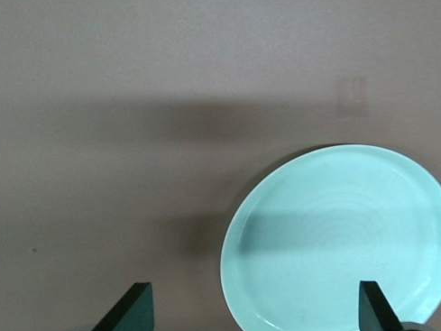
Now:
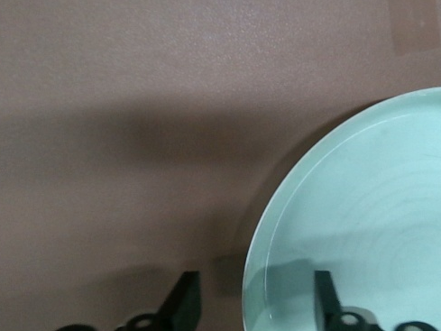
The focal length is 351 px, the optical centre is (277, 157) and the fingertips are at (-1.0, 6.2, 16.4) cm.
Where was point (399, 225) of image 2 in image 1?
[329, 224]
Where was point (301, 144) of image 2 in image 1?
[271, 165]
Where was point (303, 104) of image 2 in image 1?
[276, 140]
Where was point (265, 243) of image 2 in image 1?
[246, 213]
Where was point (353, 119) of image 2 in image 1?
[304, 155]
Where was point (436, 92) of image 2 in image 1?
[361, 147]
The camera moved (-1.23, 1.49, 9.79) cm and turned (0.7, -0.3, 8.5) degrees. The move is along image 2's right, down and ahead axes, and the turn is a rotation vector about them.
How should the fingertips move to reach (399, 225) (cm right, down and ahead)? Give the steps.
Same point in image 1: (329, 224)
Lens distortion: small
With the camera's turn undone = (329, 224) rotated by (-0.7, 0.3, -8.5) degrees = (341, 220)
Parallax in x = 341 - 399 = -58 px
Pixels from centre = 341 - 277 = 64 px
Depth = (focal length · move right - pixels from centre · move ahead) / parallax = (351 · (-1.23) - 64 · 9.79) / (-58) = (-431.73 - 626.56) / (-58) = -1058.29 / (-58) = 18.2 cm
Right of the camera = (x - centre x) · depth / focal length = (399 - 277) · 18.2 / 351 = 6.3 cm
Down from the camera = (y - centre y) · depth / focal length = (225 - 157) · 18.2 / 351 = 3.5 cm
From the fingertips = (right, down, depth) - fingertips = (6.3, 3.5, 18.2) - (-1.0, 6.2, 16.4) = (7.3, -2.7, 1.8) cm
Would the fingertips close on that exact spot? no
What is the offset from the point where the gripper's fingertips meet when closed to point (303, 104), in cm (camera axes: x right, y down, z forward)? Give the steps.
Same point in image 1: (276, 140)
Lens distortion: small
With the camera's turn undone = (276, 140) rotated by (-0.7, 0.3, -8.5) degrees = (276, 144)
Parallax in y = 144 - 104 = 40 px
Pixels from centre = 144 - 157 = -13 px
Depth = (focal length · move down - pixels from centre · move ahead) / parallax = (351 · 1.49 - (-13) · 9.79) / 40 = (522.99 - (-127.27)) / 40 = 650.26 / 40 = 16.3 cm
Right of the camera = (x - centre x) · depth / focal length = (303 - 277) · 16.3 / 351 = 1.2 cm
Down from the camera = (y - centre y) · depth / focal length = (104 - 157) · 16.3 / 351 = -2.5 cm
From the fingertips = (right, down, depth) - fingertips = (1.2, -2.5, 16.3) - (-1.0, 6.2, 16.4) = (2.2, -8.7, -0.1) cm
Would the fingertips close on that exact spot? no
